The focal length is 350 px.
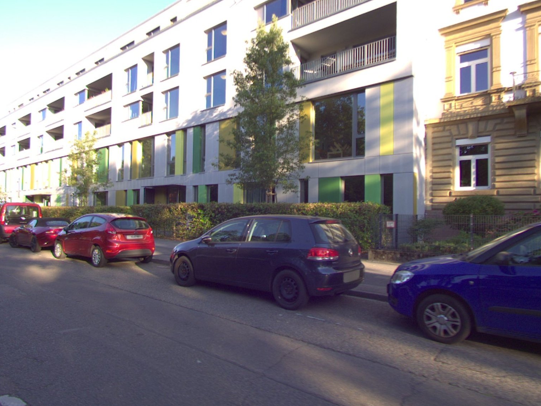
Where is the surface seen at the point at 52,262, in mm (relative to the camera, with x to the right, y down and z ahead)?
(-6518, 1719, 10097)

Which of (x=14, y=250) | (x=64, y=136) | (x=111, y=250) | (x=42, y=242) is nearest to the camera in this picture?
(x=111, y=250)

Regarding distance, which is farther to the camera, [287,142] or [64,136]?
[64,136]

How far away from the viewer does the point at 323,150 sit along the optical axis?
19.4 metres

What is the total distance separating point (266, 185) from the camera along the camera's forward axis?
51.8 feet

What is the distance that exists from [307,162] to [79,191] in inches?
739

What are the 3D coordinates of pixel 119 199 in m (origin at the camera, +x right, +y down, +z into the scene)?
(-12.24, -0.29, 27.73)

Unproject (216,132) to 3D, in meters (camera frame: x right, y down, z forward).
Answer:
(-3.32, -4.17, 21.28)

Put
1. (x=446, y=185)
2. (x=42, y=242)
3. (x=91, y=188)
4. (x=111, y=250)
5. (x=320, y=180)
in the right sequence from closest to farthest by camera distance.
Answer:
(x=111, y=250)
(x=42, y=242)
(x=446, y=185)
(x=320, y=180)
(x=91, y=188)

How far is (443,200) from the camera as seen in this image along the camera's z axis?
50.5ft

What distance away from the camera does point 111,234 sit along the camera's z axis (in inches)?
361

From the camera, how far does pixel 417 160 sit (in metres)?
14.9

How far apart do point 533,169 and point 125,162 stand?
25218mm

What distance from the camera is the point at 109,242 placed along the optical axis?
906 centimetres

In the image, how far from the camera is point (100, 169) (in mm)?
29761

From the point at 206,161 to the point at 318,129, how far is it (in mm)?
7081

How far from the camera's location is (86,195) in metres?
26.2

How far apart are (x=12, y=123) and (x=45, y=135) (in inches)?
457

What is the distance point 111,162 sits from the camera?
93.9 feet

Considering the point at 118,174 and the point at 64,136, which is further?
the point at 64,136

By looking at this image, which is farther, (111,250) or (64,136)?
(64,136)

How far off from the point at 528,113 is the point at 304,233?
40.5 ft

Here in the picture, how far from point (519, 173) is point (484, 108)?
107 inches
